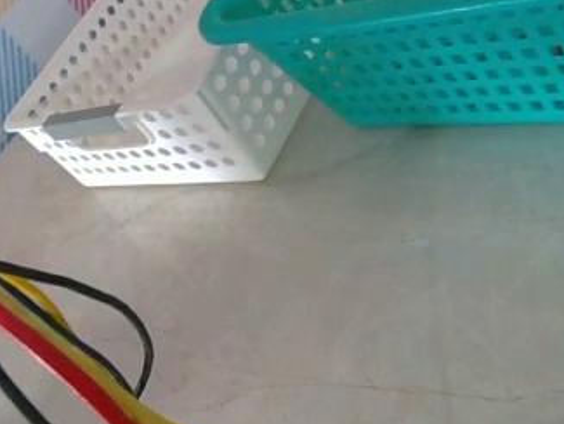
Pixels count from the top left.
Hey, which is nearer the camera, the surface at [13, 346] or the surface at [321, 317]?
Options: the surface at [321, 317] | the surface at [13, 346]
the surface at [321, 317]
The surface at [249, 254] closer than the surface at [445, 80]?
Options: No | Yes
No
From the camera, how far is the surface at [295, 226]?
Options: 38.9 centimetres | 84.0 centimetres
38.9 centimetres
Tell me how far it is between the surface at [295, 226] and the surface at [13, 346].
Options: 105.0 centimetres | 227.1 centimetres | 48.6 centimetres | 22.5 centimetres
22.5 centimetres
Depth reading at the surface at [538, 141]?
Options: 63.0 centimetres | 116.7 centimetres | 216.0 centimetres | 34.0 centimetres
34.0 centimetres
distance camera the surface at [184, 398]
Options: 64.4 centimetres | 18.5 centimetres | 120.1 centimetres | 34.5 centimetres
34.5 centimetres
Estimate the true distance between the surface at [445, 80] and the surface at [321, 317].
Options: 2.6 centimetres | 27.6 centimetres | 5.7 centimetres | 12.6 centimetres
12.6 centimetres
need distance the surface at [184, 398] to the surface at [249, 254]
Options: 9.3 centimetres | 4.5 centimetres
9.3 centimetres
